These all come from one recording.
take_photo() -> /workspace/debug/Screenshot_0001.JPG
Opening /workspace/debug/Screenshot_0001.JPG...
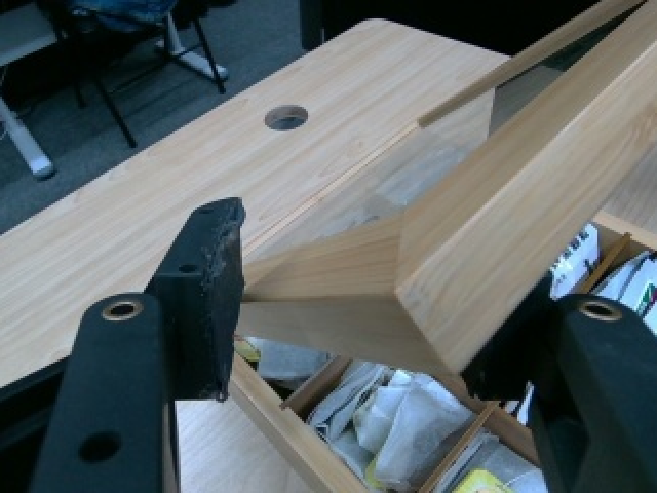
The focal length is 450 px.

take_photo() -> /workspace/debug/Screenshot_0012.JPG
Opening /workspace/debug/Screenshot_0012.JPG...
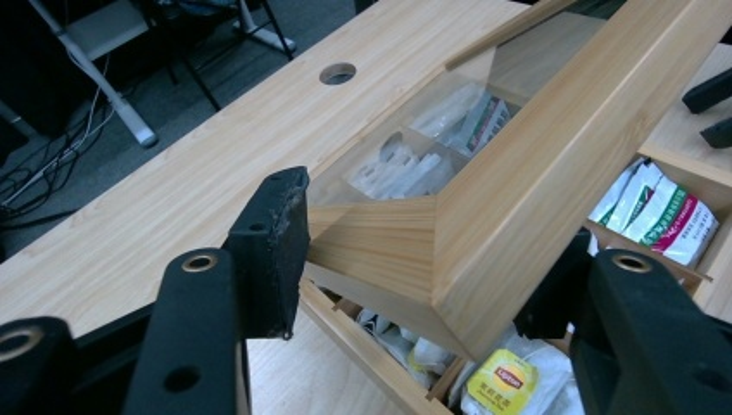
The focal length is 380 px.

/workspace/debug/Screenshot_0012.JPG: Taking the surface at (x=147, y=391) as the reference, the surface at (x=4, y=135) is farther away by 1656 millimetres.
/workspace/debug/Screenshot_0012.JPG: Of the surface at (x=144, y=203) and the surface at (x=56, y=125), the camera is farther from the surface at (x=56, y=125).
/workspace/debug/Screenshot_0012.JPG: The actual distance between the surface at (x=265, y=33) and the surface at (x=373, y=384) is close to 2031 millimetres.
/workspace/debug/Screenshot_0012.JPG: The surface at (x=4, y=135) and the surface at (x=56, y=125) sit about 206 millimetres from each other.
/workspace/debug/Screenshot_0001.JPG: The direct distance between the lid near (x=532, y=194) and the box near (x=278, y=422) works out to 175 millimetres.
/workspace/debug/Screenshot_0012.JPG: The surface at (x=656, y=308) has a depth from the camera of 59 millimetres.
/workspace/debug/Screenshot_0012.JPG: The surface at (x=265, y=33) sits 1931 millimetres from the camera.
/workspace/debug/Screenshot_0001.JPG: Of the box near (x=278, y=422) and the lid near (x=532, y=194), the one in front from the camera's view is the lid.
